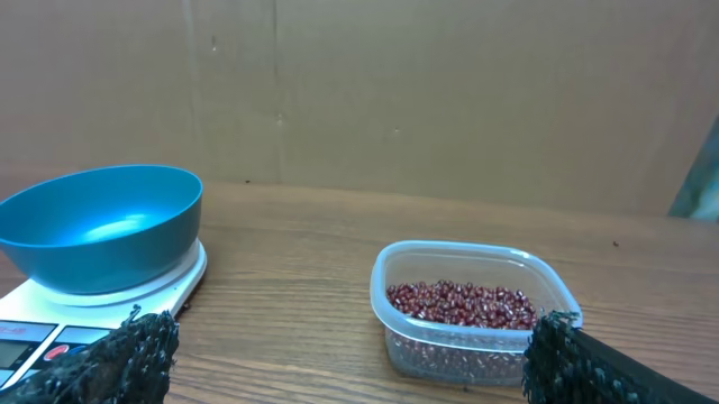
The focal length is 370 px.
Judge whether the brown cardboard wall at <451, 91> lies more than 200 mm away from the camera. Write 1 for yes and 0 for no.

1

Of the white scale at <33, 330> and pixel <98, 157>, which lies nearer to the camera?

The white scale at <33, 330>.

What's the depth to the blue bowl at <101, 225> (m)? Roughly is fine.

0.39 m.

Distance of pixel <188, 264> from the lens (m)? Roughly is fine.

0.36 m.

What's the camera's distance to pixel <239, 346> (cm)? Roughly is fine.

32 cm.

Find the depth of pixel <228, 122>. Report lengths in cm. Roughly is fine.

60 cm.

